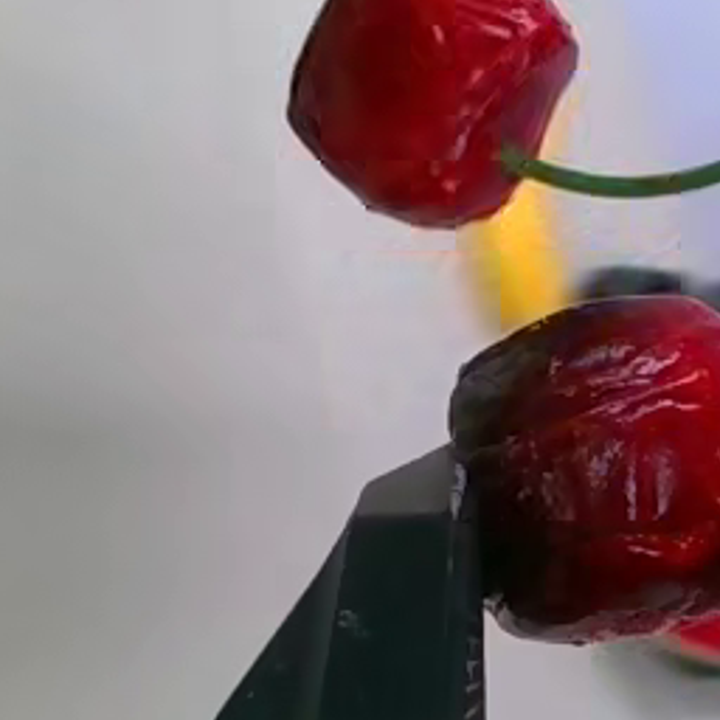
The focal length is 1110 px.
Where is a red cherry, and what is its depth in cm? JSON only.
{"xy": [434, 63], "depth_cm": 10.0}
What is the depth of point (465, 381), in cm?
10.2
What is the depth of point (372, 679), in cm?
6.6
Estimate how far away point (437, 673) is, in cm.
6.6
